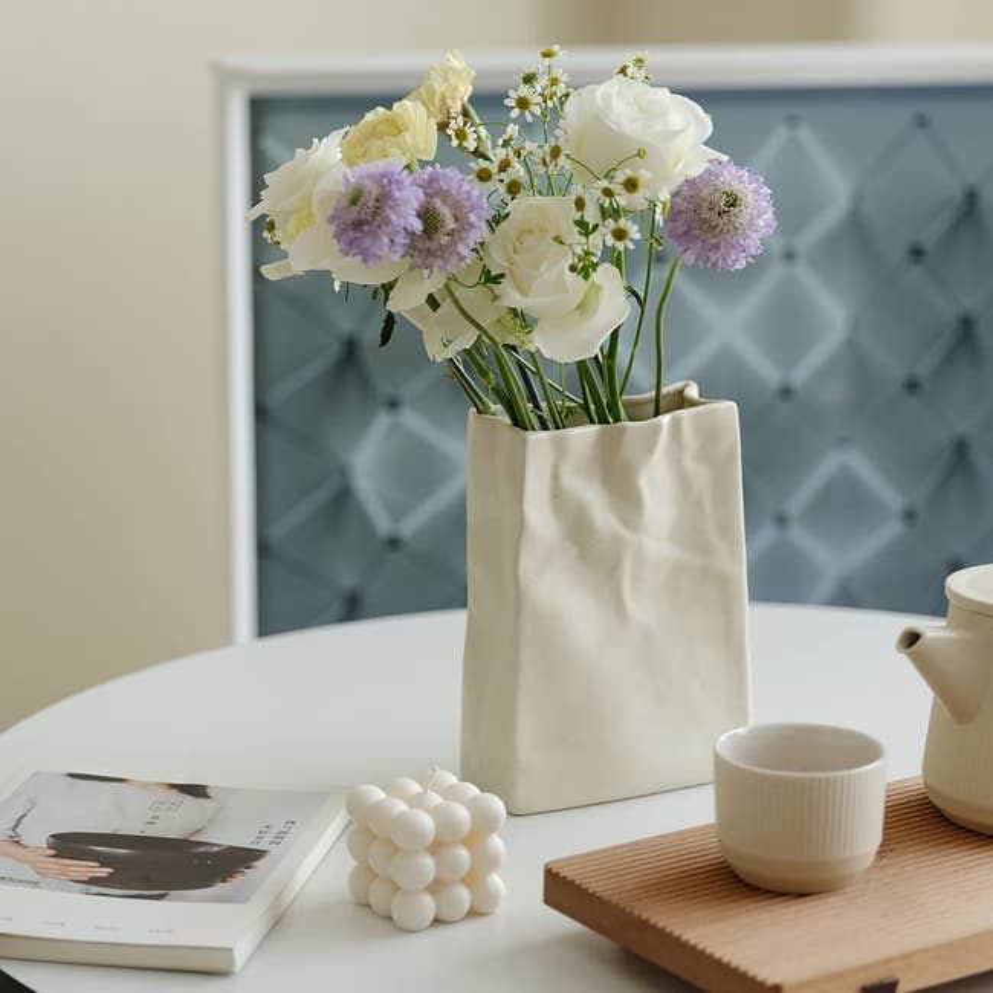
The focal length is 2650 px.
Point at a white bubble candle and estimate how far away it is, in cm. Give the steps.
Position in the image: (426, 850)
Edges: (349, 836), (503, 863)
Size in the image = √((503 - 349)² + (863 - 836)²) = 156 px
Actual size ≈ 6.9 cm
Depth = focal length × actual size / size in the image = 2650 × 6.9 / 156 = 117.2 cm
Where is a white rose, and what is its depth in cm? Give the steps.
Position in the image: (634, 129)
Edges: (562, 116), (726, 156)
Size in the image = √((726 - 562)² + (156 - 116)²) = 169 px
Actual size ≈ 7.7 cm
Depth = focal length × actual size / size in the image = 2650 × 7.7 / 169 = 120.7 cm
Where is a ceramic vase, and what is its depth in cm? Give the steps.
Position in the image: (605, 602)
Edges: (572, 804), (639, 397)
Size in the image = √((639 - 572)² + (804 - 397)²) = 412 px
Actual size ≈ 20.0 cm
Depth = focal length × actual size / size in the image = 2650 × 20.0 / 412 = 128.6 cm
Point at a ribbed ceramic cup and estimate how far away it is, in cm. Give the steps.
Position in the image: (799, 804)
Edges: (714, 772), (882, 836)
Size in the image = √((882 - 714)² + (836 - 772)²) = 180 px
Actual size ≈ 7.6 cm
Depth = focal length × actual size / size in the image = 2650 × 7.6 / 180 = 111.9 cm
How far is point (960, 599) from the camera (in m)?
1.205
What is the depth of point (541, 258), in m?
1.202
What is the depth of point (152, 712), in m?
1.461
